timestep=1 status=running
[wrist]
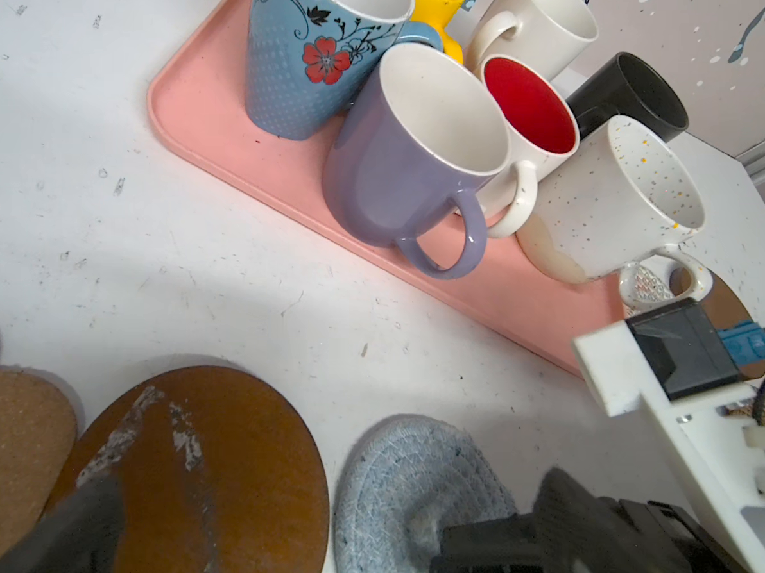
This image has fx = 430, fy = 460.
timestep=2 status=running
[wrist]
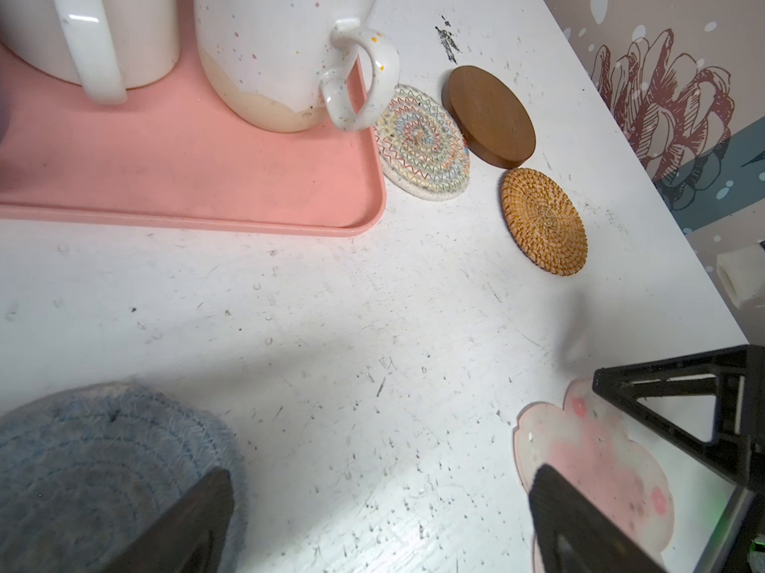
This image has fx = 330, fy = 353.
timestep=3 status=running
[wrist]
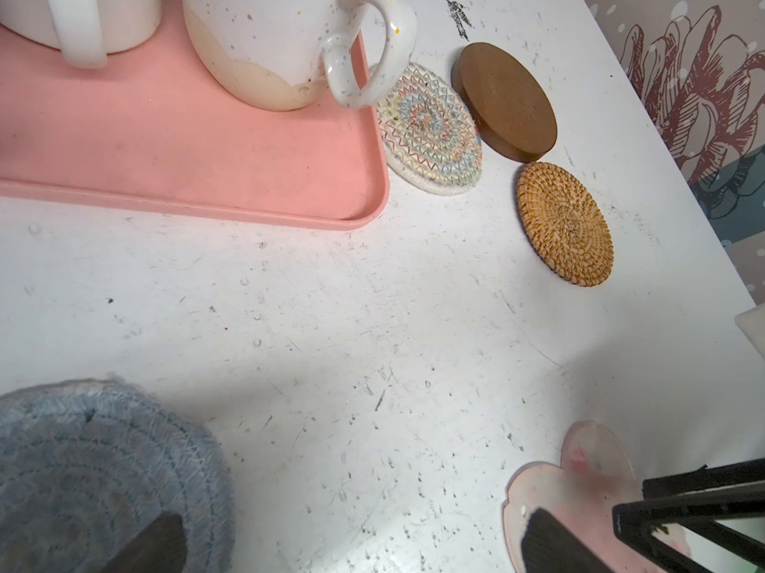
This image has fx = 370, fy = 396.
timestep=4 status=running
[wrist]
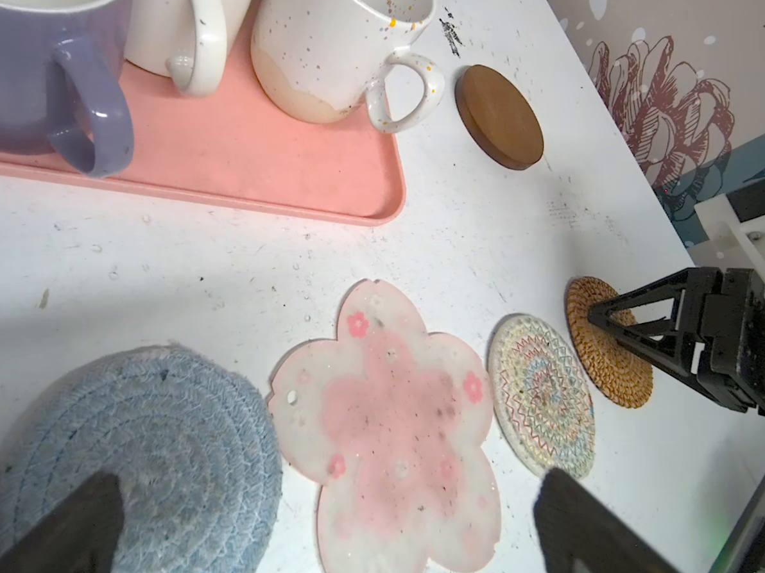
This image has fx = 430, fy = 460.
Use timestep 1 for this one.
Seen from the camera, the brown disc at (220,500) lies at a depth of 18 centimetres.
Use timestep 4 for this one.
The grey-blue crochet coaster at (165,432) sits 11 centimetres from the gripper's fingertips.
